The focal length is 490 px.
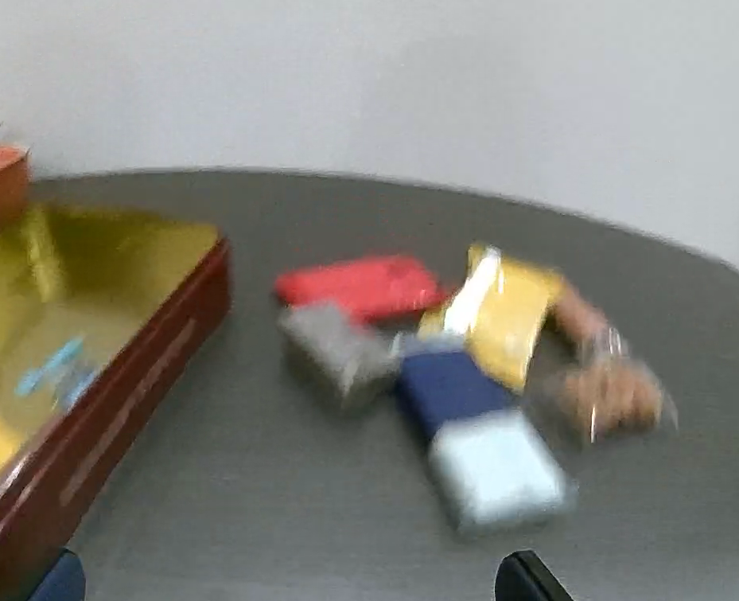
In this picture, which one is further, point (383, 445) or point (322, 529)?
point (383, 445)

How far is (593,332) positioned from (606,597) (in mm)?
190

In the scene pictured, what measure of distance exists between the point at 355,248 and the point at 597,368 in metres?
0.211

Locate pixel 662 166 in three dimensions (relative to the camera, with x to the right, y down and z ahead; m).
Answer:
(0.383, -0.192, 0.542)

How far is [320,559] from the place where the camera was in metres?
0.188

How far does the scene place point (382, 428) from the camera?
0.255 meters

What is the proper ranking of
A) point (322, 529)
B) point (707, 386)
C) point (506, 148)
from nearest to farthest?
point (322, 529) → point (707, 386) → point (506, 148)

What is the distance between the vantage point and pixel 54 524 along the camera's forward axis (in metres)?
0.154

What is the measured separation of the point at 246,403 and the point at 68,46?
0.443 meters

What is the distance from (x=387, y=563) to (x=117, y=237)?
11.01 inches

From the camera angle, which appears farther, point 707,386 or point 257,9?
point 257,9

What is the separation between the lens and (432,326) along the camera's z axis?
1.029 feet

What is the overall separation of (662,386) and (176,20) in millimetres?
545

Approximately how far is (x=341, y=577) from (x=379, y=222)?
331 mm

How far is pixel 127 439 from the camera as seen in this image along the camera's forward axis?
0.689 feet

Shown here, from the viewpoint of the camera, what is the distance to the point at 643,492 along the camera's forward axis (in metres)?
0.250

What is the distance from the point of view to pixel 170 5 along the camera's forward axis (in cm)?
40.2

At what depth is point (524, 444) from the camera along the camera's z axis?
0.238 metres

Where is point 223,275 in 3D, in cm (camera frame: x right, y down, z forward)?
(-8.9, -1.7, 29.2)

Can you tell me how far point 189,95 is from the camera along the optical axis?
0.462 metres

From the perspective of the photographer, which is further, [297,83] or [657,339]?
[297,83]

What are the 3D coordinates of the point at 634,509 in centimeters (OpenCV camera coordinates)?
(16.1, 11.0, 23.8)

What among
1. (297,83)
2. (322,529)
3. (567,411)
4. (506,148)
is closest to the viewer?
(322,529)
